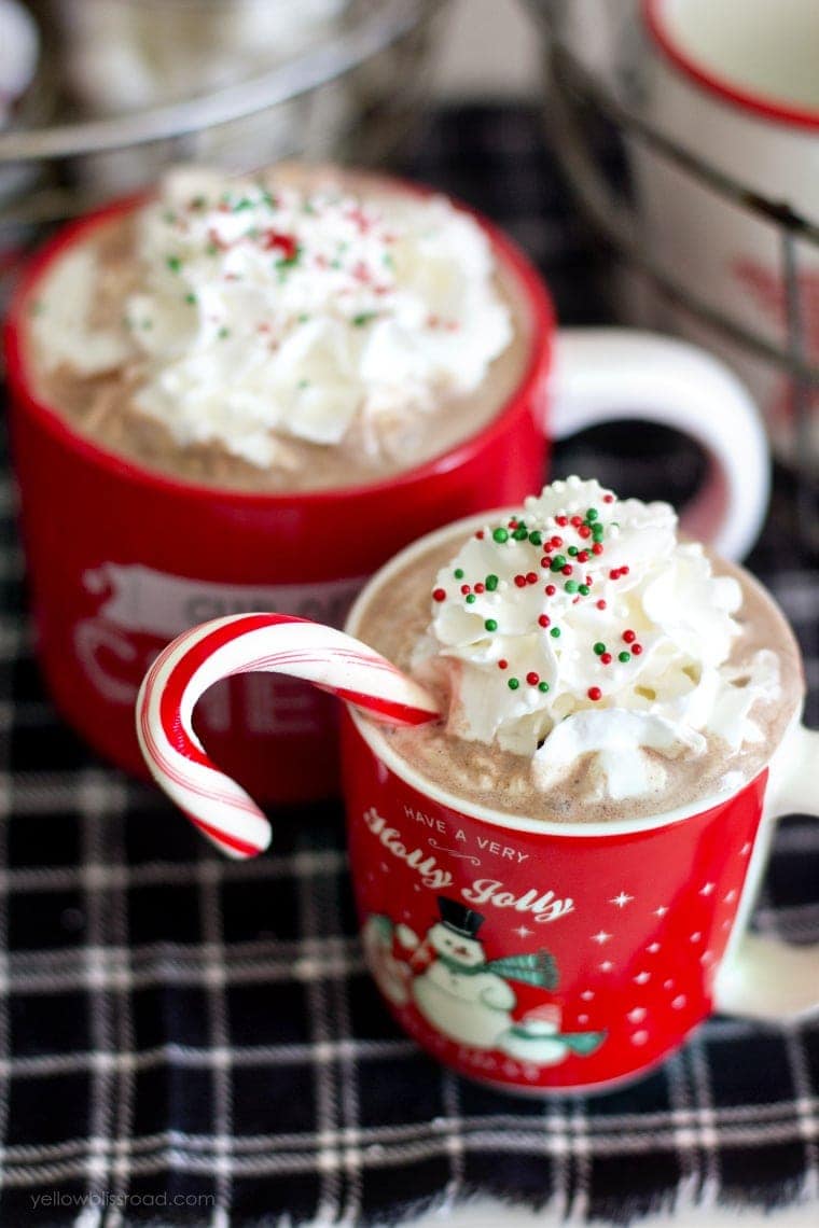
Determine the length of the hot chocolate near <279, 330>.
a) 18.0 cm
b) 10.2 cm
b) 10.2 cm
Of the white mug rim near <491, 813> and the mug handle near <678, 404>, which one is farther from the camera?
a) the mug handle
b) the white mug rim
a) the mug handle
Not the length, the width: how wide is the mug handle near <678, 404>?
a) 2.0 cm
b) 3.8 cm
c) 1.1 cm
d) 7.1 cm
b) 3.8 cm
The candy cane near <239, 658> width?
a) 4.5 cm
b) 8.3 cm
c) 15.6 cm
d) 29.0 cm
a) 4.5 cm
Check whether the white mug rim near <491, 813> measures more than 3.7 cm from side to side.
a) Yes
b) No
a) Yes
